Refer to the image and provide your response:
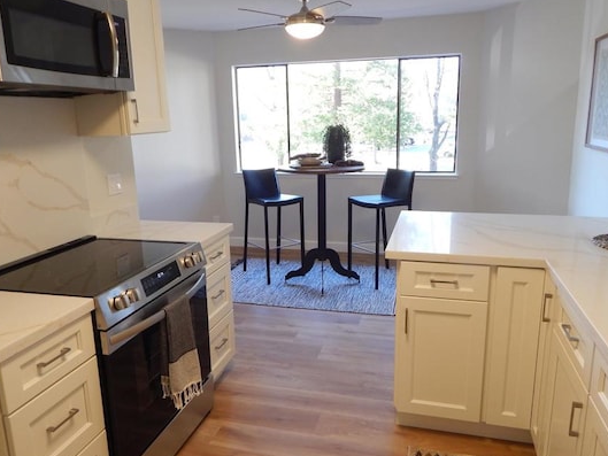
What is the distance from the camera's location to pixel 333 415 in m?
2.42

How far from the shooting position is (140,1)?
7.35ft

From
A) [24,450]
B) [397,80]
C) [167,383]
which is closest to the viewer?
[24,450]

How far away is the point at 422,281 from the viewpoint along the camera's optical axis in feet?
6.77

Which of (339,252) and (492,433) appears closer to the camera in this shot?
(492,433)

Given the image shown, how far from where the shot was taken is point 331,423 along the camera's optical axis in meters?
2.36

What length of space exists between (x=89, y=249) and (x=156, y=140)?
2473 millimetres

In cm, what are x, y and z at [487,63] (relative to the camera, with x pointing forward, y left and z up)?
(448, -173, 154)

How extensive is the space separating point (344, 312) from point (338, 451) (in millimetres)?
1558

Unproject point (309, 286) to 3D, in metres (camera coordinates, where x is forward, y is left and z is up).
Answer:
(4.26, -0.05, -0.52)

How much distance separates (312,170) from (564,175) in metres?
2.08

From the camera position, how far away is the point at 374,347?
123 inches

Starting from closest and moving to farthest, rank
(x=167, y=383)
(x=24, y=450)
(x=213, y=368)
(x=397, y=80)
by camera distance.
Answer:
(x=24, y=450)
(x=167, y=383)
(x=213, y=368)
(x=397, y=80)

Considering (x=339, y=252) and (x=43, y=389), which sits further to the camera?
(x=339, y=252)

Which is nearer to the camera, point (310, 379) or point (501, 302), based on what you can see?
point (501, 302)

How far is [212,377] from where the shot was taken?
2.44 meters

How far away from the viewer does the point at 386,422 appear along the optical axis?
92.6 inches

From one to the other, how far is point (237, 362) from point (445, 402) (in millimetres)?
1325

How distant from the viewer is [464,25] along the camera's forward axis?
4.56 meters

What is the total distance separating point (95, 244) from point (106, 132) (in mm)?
534

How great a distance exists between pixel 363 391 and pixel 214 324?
896 mm

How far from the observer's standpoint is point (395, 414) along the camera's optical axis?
238 centimetres

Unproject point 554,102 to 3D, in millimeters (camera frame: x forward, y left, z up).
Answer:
(3908, -2050, 1025)
